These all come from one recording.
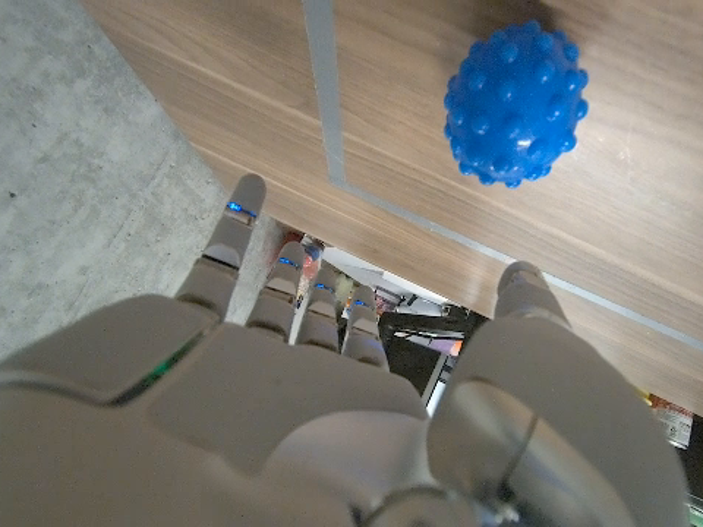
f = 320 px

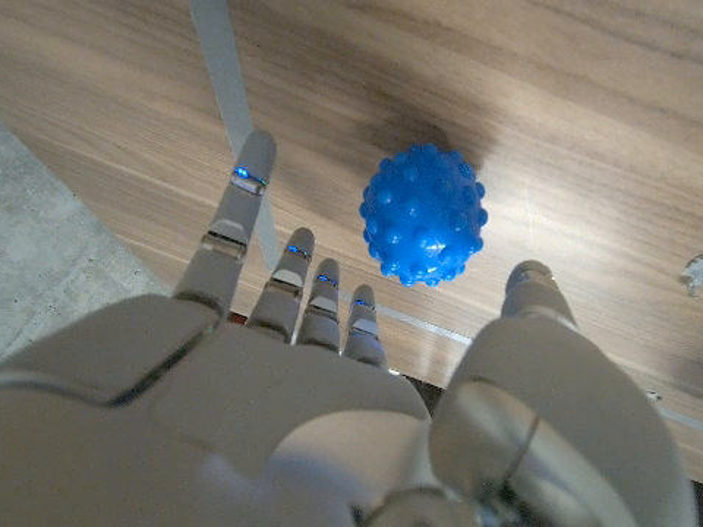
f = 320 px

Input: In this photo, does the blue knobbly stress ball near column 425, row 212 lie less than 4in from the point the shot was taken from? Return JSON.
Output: {"value": false}
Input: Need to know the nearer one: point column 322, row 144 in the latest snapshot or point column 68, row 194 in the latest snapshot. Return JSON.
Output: {"value": "point column 322, row 144 in the latest snapshot"}
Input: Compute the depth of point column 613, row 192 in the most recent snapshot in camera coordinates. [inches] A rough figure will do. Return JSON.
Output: {"value_in": 6}
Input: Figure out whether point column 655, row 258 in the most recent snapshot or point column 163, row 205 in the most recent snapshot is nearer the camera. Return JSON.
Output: {"value": "point column 655, row 258 in the most recent snapshot"}
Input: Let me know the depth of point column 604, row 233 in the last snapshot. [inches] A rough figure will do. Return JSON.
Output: {"value_in": 6}
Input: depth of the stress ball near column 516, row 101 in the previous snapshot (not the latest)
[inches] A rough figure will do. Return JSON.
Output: {"value_in": 5}
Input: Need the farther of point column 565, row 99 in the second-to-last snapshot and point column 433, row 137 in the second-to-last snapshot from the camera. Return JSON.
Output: {"value": "point column 433, row 137 in the second-to-last snapshot"}
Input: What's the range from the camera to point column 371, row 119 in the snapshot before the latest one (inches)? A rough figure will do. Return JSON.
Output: {"value_in": 10}
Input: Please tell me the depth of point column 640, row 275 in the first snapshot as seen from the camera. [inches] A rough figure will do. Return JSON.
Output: {"value_in": 10}
